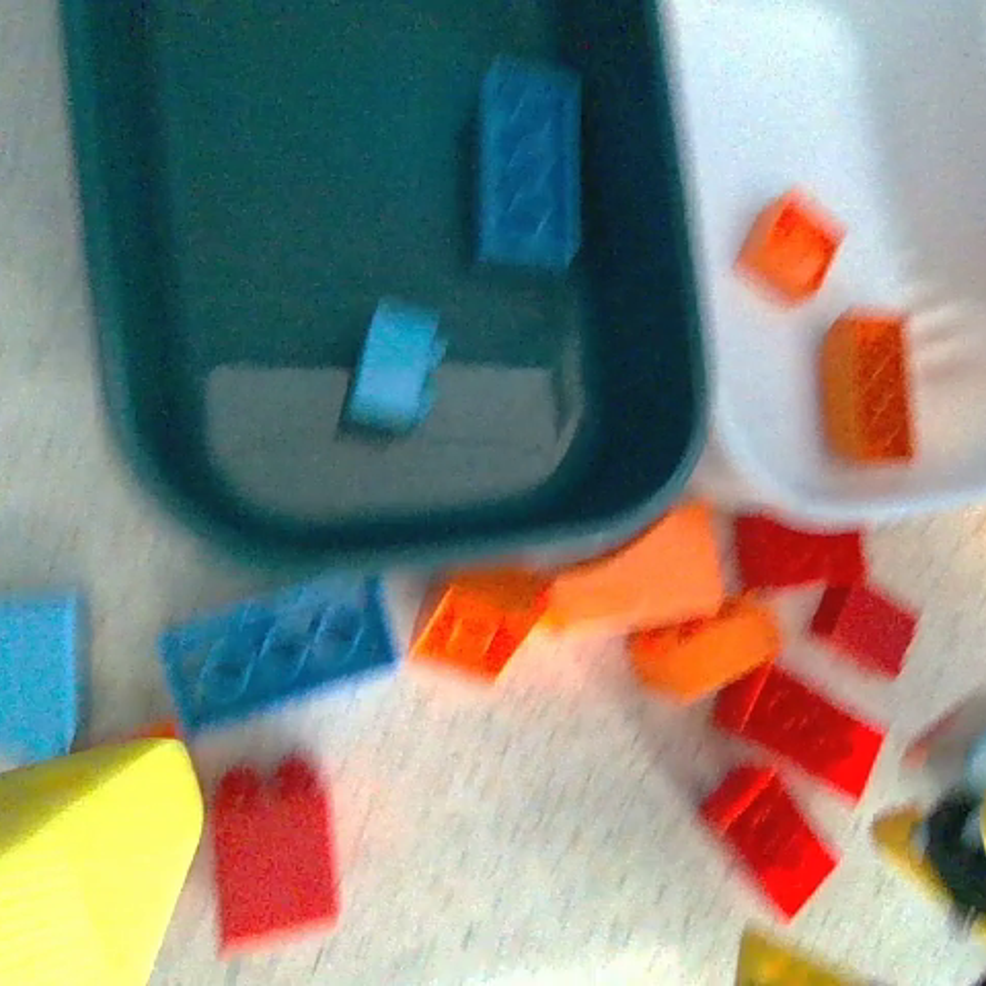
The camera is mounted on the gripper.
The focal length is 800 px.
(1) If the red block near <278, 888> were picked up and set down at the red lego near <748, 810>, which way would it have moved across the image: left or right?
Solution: Right.
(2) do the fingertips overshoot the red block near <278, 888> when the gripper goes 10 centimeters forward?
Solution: Yes.
